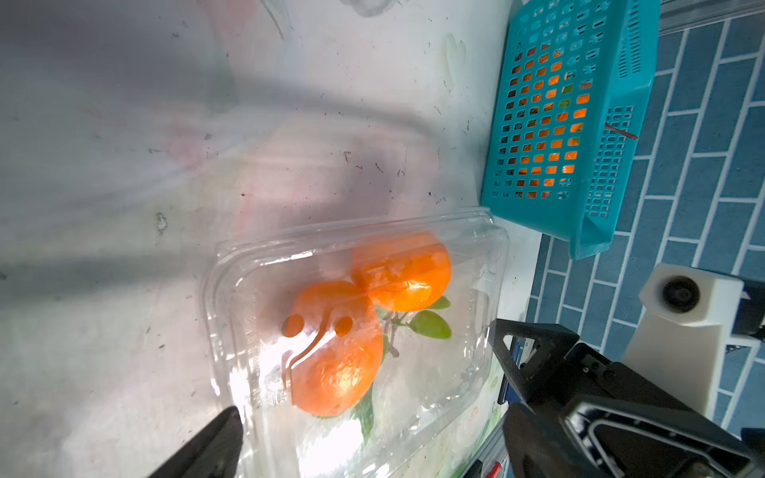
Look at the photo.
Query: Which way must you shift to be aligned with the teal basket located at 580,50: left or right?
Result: Right
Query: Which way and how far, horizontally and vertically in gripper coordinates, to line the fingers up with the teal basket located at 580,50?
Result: Right by 0.174 m; up by 0.130 m
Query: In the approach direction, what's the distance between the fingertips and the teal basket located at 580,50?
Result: Approximately 0.211 m
